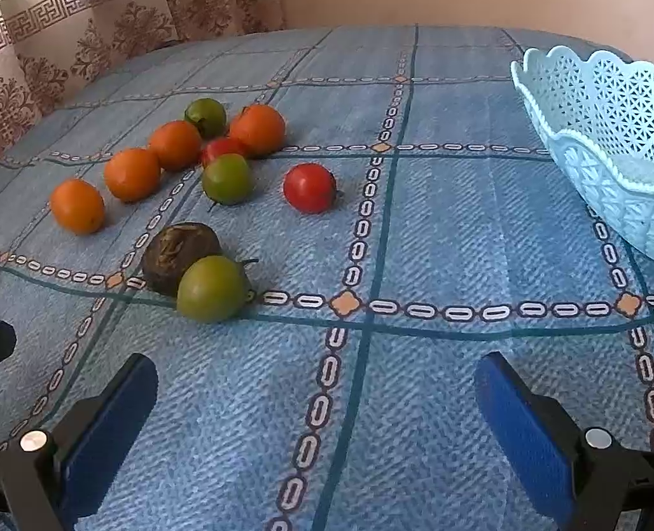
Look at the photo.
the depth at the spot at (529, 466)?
7.1 centimetres
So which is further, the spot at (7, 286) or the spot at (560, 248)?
The spot at (7, 286)
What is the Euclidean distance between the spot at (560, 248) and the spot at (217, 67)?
42.8 centimetres
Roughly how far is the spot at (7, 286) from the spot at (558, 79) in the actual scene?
39.2 centimetres
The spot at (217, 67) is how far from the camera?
42.4 centimetres
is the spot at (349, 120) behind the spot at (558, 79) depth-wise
Yep
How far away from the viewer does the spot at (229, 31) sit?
81.6 centimetres
